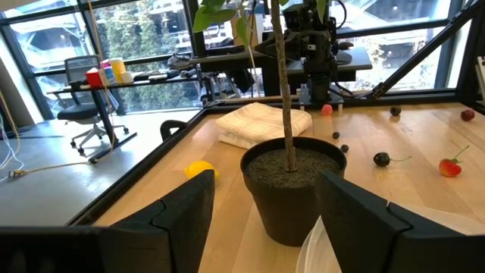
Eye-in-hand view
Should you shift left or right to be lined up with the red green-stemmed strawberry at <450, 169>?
right
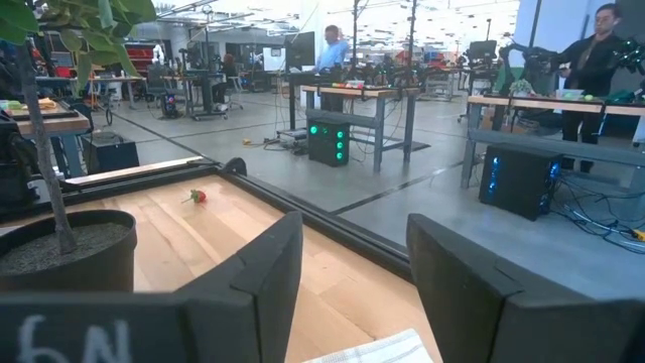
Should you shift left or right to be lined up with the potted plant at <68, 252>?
left
